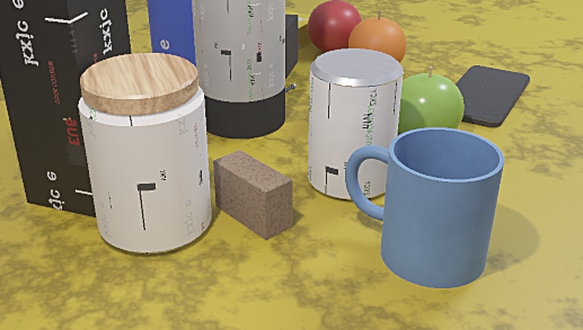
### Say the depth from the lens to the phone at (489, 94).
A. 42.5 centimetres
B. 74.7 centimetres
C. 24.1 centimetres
B

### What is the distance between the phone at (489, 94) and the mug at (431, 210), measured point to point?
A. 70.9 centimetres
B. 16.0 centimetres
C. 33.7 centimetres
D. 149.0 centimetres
C

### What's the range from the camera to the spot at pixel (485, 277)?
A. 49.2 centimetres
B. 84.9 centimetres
A

